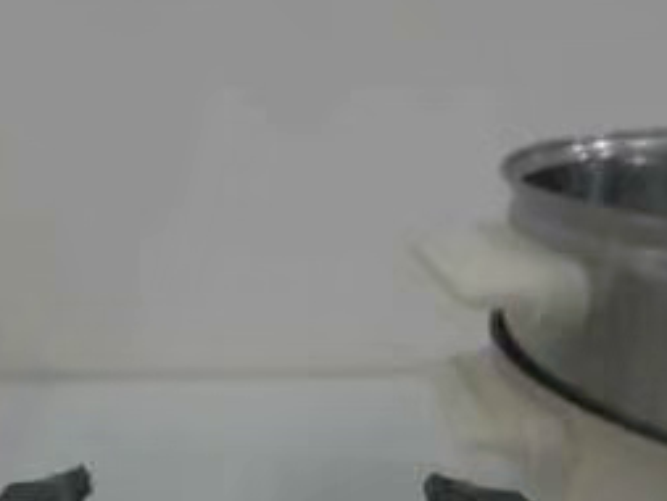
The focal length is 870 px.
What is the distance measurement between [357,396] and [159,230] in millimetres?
207

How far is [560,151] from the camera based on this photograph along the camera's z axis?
0.47 m

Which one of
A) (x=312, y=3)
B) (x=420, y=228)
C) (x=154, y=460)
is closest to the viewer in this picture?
(x=154, y=460)

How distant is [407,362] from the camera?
73.7cm

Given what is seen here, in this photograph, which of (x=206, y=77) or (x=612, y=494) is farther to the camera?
(x=206, y=77)

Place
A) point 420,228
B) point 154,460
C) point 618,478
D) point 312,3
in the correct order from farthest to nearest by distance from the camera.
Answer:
point 420,228 → point 312,3 → point 154,460 → point 618,478

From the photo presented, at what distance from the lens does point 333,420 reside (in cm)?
65.1

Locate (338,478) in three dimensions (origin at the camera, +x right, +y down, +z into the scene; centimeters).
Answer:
(0.2, 15.1, 57.5)

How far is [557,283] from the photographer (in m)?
0.32

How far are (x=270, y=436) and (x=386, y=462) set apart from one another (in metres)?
0.09

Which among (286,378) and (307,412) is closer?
(307,412)

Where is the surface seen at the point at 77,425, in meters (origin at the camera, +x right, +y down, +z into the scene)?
(-0.194, 0.132, 0.634)

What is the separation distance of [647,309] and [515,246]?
0.06 meters

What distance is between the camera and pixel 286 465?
1.927ft

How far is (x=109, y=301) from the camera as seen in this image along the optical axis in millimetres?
709

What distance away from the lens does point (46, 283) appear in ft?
2.30

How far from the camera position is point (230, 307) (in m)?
0.72

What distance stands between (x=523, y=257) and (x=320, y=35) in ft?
1.23

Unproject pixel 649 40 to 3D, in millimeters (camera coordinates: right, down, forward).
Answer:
(232, -155, 680)

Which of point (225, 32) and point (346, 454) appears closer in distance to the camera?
point (346, 454)

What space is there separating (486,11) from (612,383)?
41.7 cm

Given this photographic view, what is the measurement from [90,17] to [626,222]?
0.48m

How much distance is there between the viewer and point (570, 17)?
0.67 m
